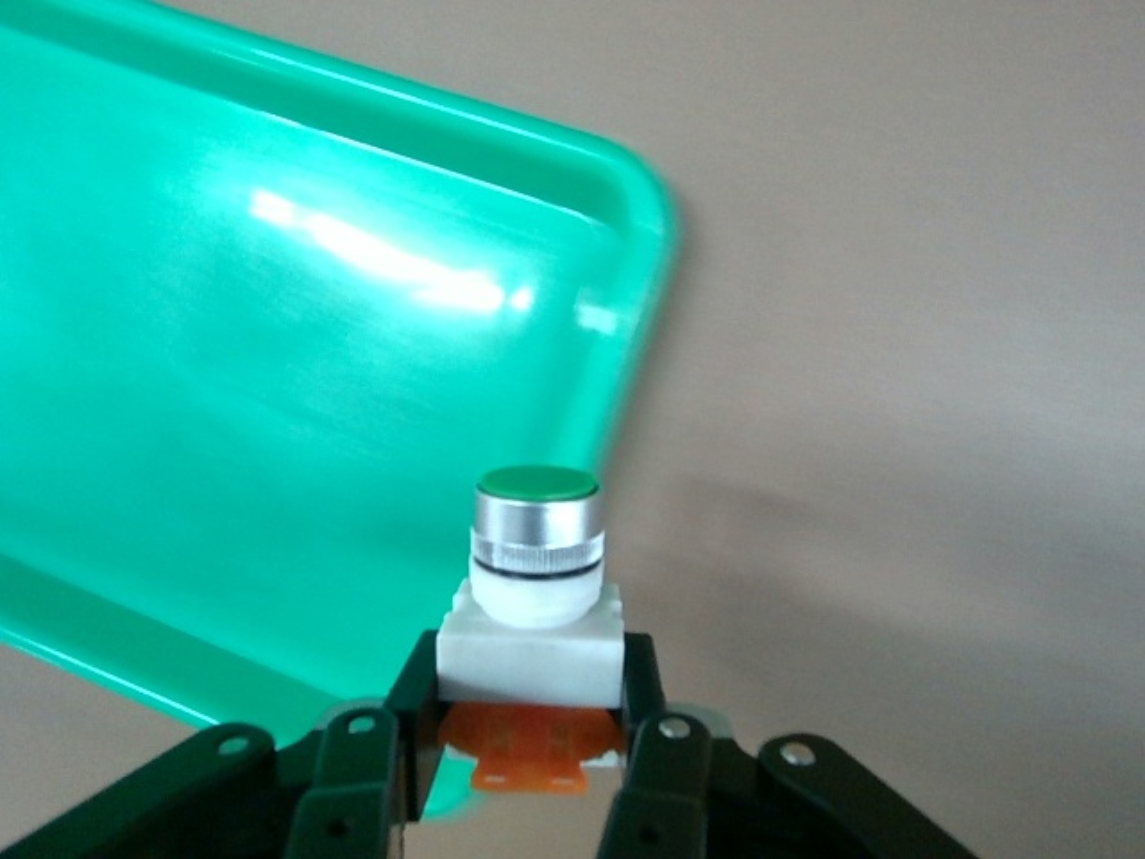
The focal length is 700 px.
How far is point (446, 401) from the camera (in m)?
0.261
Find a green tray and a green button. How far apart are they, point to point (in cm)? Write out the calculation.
Green tray: pixel (312, 290), depth ≈ 26.4 cm
Green button: pixel (523, 482), depth ≈ 14.3 cm
Gap in the image plane ≈ 11.1 cm
Depth gap = 26.4 - 14.3 = 12.1 cm
Total distance = √(gap in the image plane² + depth gap²) = √(11.1² + 12.1²) = 16.4 cm
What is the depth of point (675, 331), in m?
0.247
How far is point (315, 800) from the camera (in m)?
0.090
